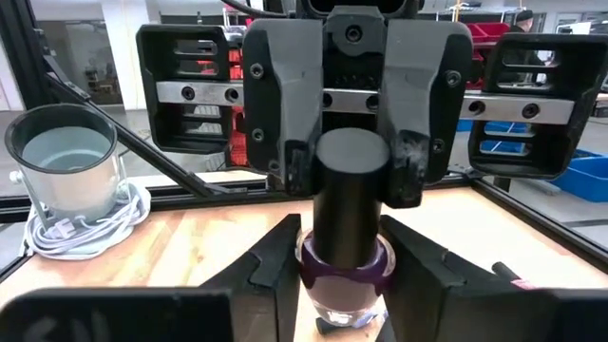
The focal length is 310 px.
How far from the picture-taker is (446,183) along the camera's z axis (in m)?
0.589

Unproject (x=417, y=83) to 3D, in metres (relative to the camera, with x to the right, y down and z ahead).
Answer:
(0.037, -0.030, 0.102)

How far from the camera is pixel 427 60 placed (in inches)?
4.11

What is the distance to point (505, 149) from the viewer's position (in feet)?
0.466

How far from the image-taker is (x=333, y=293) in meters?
0.083

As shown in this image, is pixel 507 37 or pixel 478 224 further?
pixel 478 224

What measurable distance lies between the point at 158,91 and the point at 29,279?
1.288ft

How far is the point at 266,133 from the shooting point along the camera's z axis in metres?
0.125

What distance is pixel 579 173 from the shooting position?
232.9 cm

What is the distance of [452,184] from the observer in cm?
59.1

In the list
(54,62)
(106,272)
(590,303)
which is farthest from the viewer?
(54,62)

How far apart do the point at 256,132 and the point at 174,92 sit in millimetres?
46

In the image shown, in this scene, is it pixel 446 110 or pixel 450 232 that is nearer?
pixel 446 110

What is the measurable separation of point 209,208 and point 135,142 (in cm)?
16.0

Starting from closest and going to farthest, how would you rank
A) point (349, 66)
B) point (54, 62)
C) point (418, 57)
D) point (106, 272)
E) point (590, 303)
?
point (590, 303)
point (418, 57)
point (349, 66)
point (106, 272)
point (54, 62)

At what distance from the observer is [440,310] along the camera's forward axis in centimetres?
6.1

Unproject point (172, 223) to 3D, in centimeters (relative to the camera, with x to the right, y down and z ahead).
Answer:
(-21.3, 8.2, 49.1)

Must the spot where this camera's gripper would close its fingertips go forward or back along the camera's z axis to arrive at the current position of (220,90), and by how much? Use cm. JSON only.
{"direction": "forward", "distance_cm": 2.7}

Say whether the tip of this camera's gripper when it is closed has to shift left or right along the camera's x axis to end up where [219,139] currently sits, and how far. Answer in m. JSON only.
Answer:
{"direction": "left", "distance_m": 0.052}

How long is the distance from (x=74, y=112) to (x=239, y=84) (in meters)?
0.381

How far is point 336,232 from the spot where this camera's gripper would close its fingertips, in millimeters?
32

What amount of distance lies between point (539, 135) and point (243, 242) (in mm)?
377

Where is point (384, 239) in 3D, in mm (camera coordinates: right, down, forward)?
(23, 20, 89)

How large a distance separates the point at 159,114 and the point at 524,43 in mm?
159

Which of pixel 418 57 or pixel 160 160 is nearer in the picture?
pixel 418 57

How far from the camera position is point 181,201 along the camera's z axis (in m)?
0.531

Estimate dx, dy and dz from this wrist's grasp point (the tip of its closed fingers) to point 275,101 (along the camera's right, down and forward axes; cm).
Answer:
(-2.2, -4.6, 1.0)
